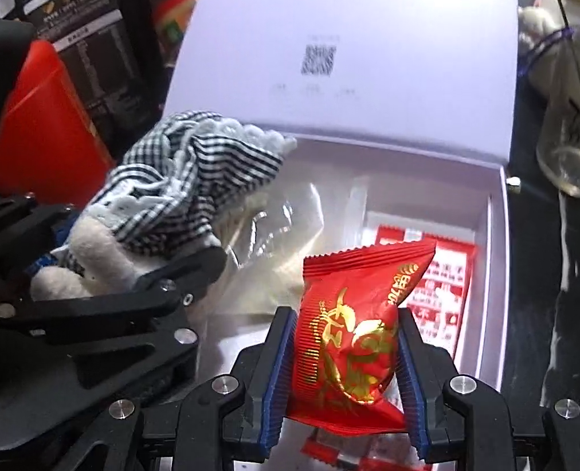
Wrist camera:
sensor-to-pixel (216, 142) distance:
0.15 meters.
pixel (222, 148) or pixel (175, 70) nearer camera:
Pixel (222, 148).
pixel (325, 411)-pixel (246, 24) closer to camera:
Pixel (325, 411).
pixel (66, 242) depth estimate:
0.15 meters.
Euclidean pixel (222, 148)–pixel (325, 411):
0.12 meters.
